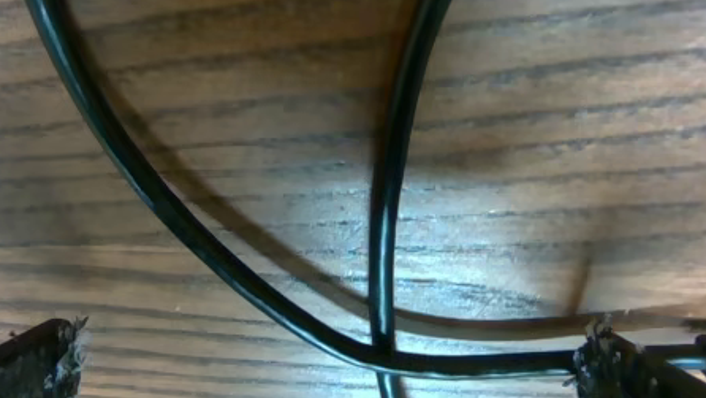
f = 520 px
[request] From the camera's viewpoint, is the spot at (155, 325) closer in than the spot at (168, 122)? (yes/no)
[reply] No
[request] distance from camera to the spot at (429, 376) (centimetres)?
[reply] Approx. 11.0 centimetres
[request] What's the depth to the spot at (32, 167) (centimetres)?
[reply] Approx. 9.3 centimetres
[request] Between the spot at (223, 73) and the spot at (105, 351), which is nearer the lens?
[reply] The spot at (223, 73)
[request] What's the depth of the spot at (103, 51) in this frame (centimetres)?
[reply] Approx. 8.2 centimetres
